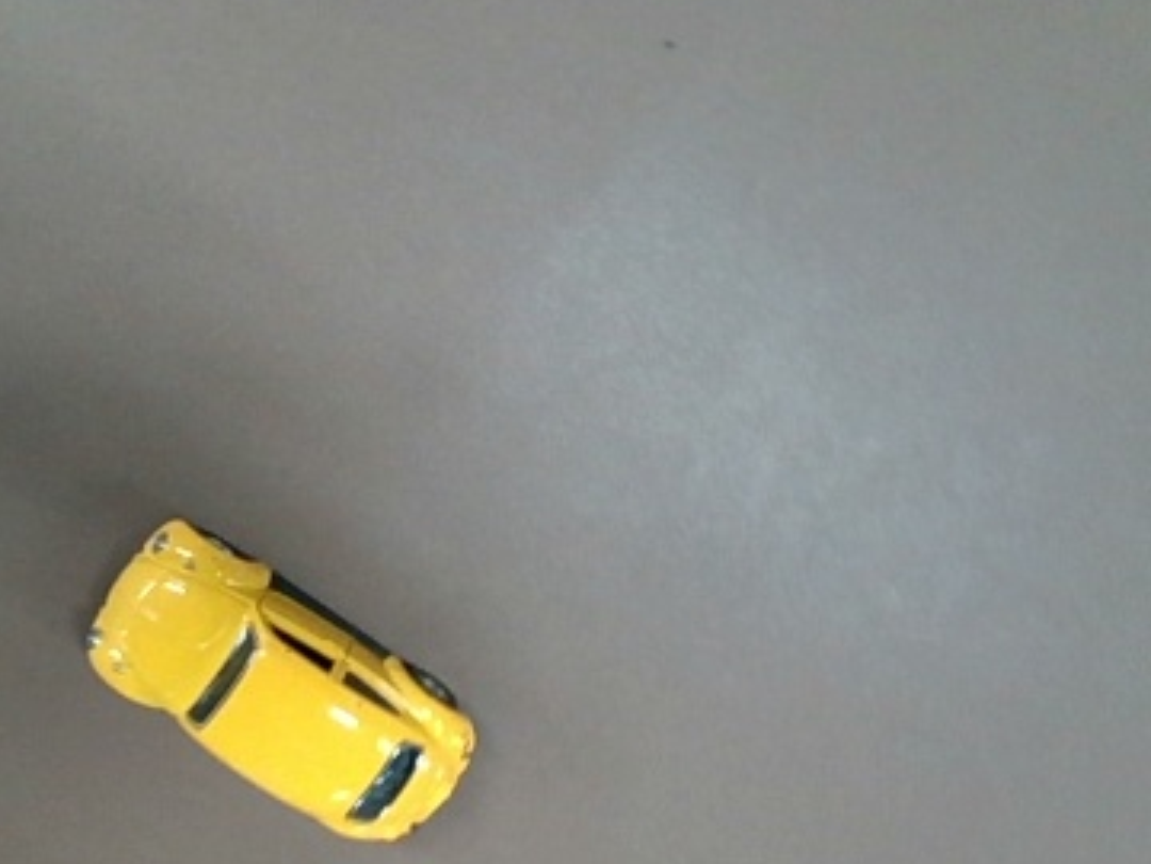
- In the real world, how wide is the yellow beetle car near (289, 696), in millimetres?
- 46 mm
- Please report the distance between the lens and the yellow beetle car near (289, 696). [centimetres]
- 30.3 cm
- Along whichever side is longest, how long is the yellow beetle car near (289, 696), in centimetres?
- 10.1 cm
